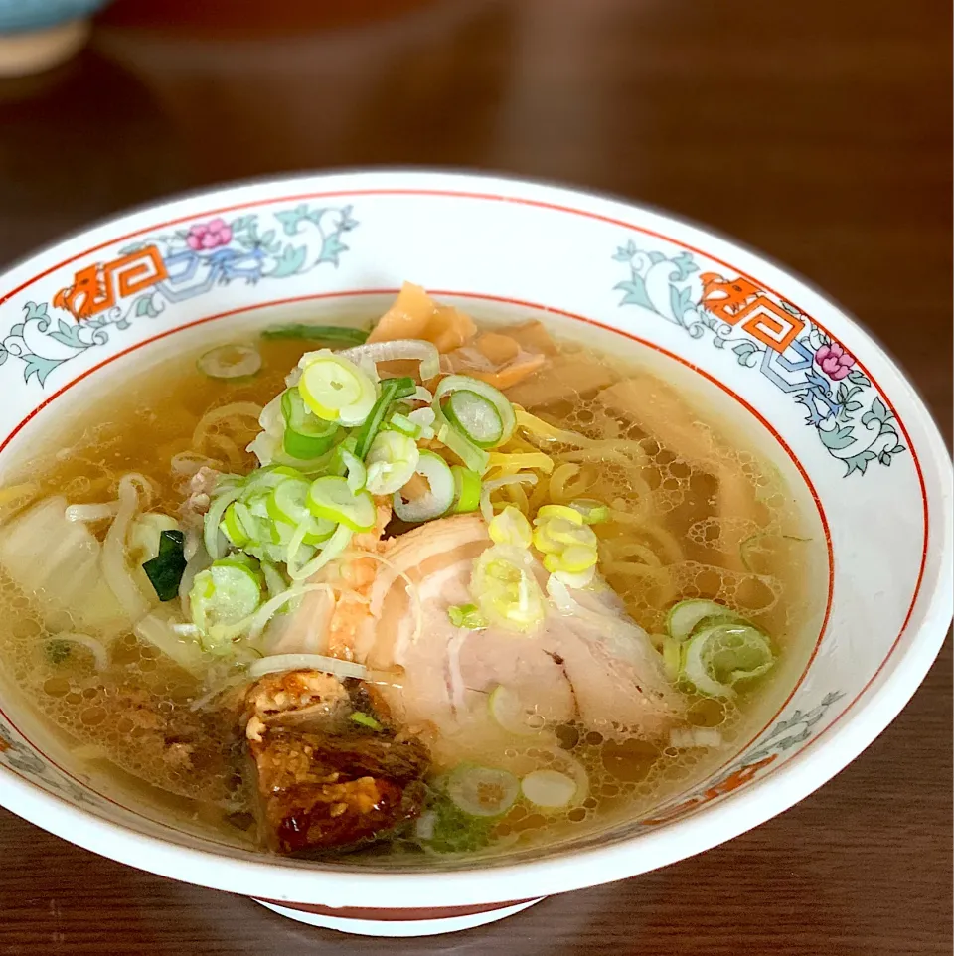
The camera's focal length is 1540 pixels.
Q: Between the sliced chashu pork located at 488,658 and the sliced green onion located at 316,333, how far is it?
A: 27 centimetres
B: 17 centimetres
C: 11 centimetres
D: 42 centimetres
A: C: 11 centimetres
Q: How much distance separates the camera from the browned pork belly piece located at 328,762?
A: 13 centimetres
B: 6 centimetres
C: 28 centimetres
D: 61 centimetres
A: C: 28 centimetres
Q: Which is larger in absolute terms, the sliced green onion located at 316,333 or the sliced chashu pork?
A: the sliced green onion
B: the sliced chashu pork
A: B: the sliced chashu pork
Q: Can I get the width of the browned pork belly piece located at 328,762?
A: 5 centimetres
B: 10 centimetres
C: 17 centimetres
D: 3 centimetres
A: D: 3 centimetres
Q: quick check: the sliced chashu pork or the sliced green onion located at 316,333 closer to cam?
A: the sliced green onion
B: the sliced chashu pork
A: B: the sliced chashu pork
